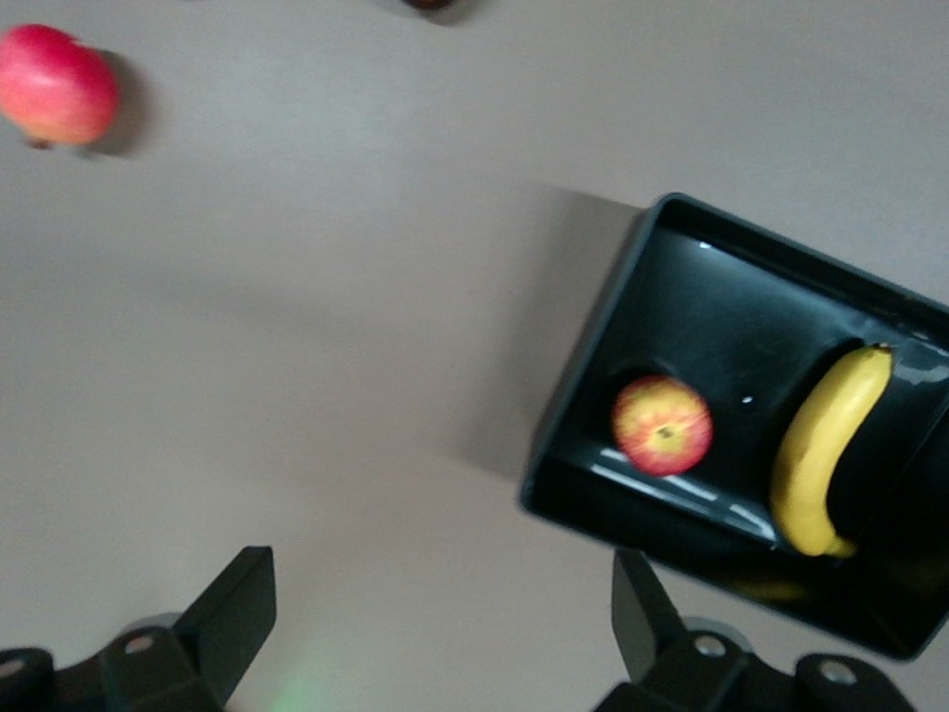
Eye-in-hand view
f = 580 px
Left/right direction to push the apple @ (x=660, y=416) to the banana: right.
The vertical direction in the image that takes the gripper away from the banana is down.
